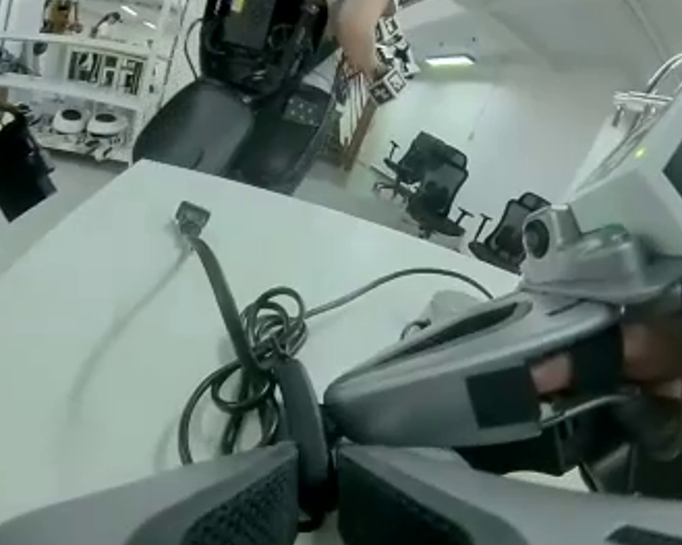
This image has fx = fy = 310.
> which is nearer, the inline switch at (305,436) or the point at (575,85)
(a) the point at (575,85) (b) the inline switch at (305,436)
(b) the inline switch at (305,436)
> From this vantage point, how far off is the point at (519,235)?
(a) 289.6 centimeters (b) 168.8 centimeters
(a) 289.6 centimeters
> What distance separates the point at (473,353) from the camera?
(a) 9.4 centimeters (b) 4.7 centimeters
(a) 9.4 centimeters
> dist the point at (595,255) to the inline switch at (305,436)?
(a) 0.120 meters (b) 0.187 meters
(a) 0.120 meters
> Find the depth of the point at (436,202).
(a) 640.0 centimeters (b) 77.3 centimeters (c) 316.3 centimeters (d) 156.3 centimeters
(c) 316.3 centimeters
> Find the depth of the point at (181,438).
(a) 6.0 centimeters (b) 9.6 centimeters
(b) 9.6 centimeters
